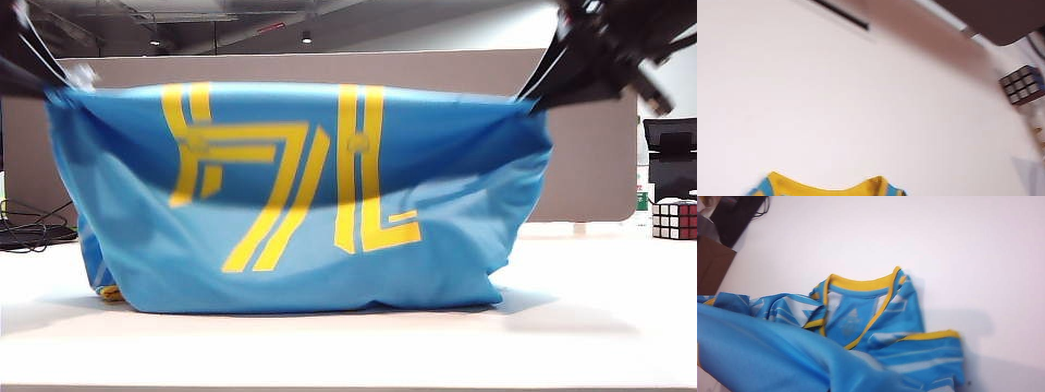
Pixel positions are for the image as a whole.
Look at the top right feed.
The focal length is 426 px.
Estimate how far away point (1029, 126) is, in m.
0.896
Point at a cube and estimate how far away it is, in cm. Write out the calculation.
Location: (1023, 85)
Edge pixels: (1016, 69), (1032, 101)
Apparent size = sqrt((1032 - 1016)^2 + (101 - 69)^2) = 36 px
True size: about 7.3 cm
Depth = focal length * true size / apparent size = 426 * 7.3 / 36 = 86.4 cm
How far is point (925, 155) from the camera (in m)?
0.567
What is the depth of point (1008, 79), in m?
0.874
